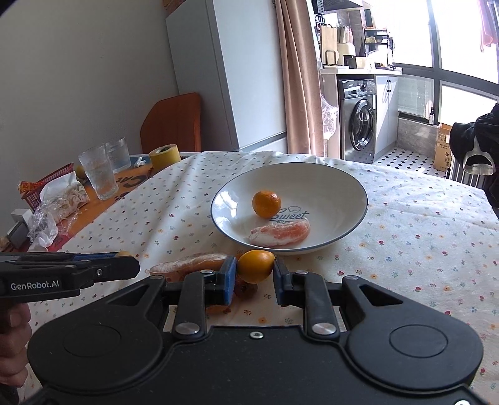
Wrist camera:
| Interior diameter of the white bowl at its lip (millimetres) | 194 |
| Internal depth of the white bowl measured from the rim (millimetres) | 33 |
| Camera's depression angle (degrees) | 32 |
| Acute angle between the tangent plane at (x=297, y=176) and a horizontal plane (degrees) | 36 |
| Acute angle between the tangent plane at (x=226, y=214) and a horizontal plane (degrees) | 45 |
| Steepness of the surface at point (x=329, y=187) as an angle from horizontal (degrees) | 35 |
